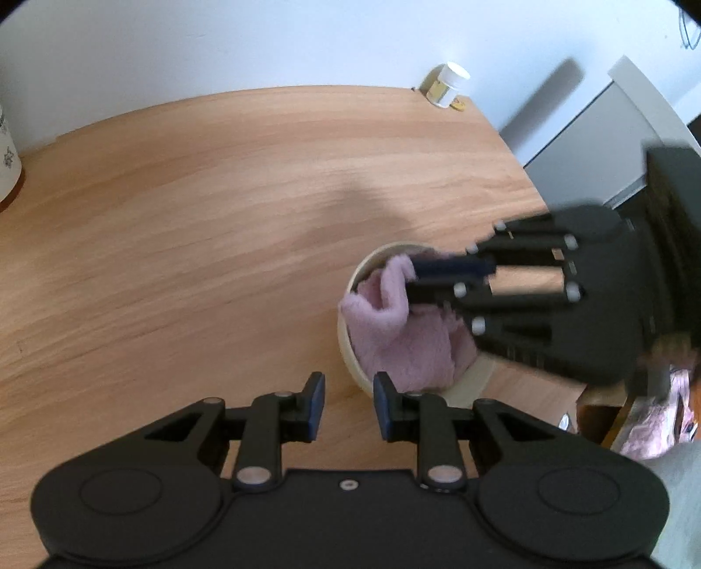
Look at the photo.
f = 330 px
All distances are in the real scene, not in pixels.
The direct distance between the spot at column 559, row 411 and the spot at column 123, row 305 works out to 0.451 meters.
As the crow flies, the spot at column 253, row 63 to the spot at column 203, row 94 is 0.067 meters.
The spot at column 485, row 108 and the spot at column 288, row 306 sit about 0.574 meters from each other.
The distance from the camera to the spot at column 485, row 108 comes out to 0.534 meters.
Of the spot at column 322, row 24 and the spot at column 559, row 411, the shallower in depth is the spot at column 322, row 24.
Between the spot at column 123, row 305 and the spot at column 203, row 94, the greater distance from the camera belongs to the spot at column 203, row 94.
